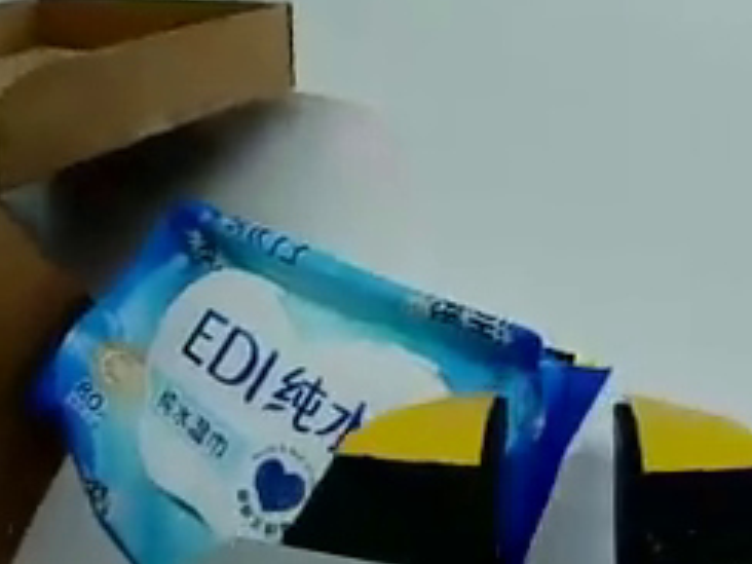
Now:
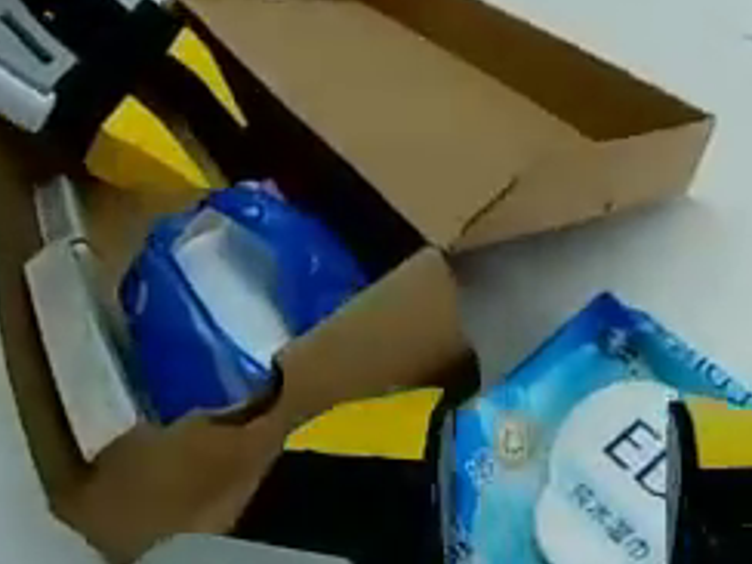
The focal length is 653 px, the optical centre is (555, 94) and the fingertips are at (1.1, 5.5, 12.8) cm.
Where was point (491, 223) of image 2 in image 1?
[19, 154]
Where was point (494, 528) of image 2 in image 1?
[119, 459]
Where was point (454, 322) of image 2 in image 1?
[60, 270]
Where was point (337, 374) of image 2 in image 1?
out of view
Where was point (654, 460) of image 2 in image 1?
[224, 347]
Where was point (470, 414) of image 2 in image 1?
[65, 351]
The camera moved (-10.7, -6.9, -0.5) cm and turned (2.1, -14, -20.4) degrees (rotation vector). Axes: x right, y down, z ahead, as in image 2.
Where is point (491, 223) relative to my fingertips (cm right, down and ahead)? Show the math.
In image 1: (19, 154)
Lens distortion: too large to triangulate
Depth by eye: about 20.2 cm
Right of the camera = (x - centre x) * depth / focal length = (491 - 555) * 20.2 / 653 = -2.0 cm
Down from the camera = (y - centre y) * depth / focal length = (223 - 94) * 20.2 / 653 = 4.0 cm
Offset = (right, down, depth) - fingertips = (-2.0, 4.0, 20.2) - (1.1, 5.5, 12.8) = (-3.1, -1.5, 7.4) cm
Between the fingers? no
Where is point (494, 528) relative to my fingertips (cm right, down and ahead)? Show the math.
In image 1: (119, 459)
Lens distortion: too large to triangulate
Depth by eye: about 17.4 cm
Right of the camera: about -1.9 cm
Down from the camera: about 13.8 cm
Offset = (right, down, depth) - fingertips = (-1.9, 13.8, 17.4) - (1.1, 5.5, 12.8) = (-3.0, 8.3, 4.6) cm
Between the fingers? no
